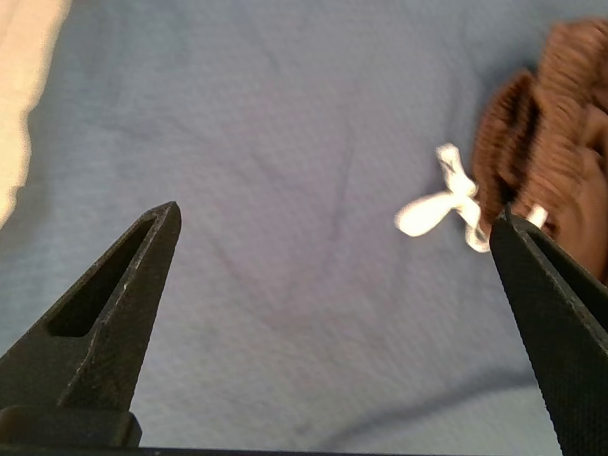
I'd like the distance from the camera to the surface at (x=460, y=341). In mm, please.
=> Roughly 290 millimetres.
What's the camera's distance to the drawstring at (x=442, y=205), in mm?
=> Roughly 278 millimetres.
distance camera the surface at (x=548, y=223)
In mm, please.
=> Roughly 269 millimetres.
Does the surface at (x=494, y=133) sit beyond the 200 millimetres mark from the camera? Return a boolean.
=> True
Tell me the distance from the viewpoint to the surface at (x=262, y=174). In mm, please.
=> Roughly 253 millimetres.
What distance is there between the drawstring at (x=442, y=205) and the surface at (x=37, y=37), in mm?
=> Roughly 855 millimetres.
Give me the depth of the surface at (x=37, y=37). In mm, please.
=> Roughly 776 millimetres.
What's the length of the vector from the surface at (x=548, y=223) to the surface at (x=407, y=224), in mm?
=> Roughly 92 millimetres.
